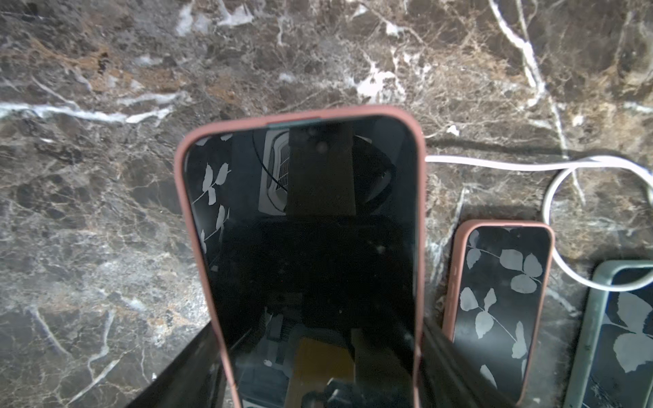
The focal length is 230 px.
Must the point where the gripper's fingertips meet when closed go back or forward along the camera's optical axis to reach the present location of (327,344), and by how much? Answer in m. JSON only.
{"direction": "back", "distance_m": 0.017}

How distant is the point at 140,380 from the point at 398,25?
0.924ft

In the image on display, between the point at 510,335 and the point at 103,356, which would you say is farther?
the point at 510,335

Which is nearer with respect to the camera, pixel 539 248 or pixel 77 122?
pixel 77 122

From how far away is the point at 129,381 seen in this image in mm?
157

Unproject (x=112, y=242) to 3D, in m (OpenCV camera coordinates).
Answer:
(-0.130, 0.026, 0.143)

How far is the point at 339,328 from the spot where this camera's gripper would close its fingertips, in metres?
0.018

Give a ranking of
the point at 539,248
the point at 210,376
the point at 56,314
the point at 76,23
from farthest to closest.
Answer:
the point at 539,248 > the point at 56,314 > the point at 76,23 > the point at 210,376

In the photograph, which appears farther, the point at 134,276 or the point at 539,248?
the point at 539,248

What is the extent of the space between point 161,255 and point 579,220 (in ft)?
1.023

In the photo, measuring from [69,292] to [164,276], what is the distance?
0.058 m

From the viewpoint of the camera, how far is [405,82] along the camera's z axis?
5.93 inches

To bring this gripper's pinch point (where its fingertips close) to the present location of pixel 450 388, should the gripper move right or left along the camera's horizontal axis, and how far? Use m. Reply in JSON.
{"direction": "right", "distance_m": 0.034}

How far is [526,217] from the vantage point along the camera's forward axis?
0.578 feet

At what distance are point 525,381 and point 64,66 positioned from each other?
0.372 meters

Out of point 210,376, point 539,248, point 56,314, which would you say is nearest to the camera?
point 210,376

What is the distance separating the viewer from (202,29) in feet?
0.435

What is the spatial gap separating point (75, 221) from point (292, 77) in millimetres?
156

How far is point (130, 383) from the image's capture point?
157 mm

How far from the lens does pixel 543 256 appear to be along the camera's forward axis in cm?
16.9

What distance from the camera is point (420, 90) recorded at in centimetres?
15.3

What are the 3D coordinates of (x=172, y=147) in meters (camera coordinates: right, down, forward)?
(-0.090, -0.029, 0.139)

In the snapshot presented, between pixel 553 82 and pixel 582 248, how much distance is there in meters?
0.127

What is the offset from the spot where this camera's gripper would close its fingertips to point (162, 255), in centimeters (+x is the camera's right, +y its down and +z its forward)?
(-10.2, -1.5, 5.2)

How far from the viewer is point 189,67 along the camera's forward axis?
5.29 inches

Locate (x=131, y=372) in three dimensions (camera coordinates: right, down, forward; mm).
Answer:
(-129, 112, 156)

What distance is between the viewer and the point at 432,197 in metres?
0.164
